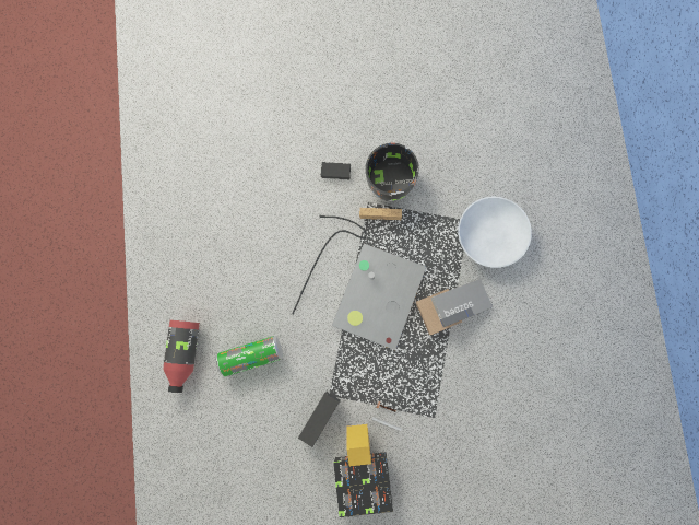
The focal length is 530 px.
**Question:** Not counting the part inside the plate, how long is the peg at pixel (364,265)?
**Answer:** 0.9 centimeters.

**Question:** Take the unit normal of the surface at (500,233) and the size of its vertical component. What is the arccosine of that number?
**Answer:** 0°.

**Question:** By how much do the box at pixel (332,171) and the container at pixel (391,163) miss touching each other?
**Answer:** 4.1 centimeters.

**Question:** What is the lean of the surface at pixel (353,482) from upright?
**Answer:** 90°.

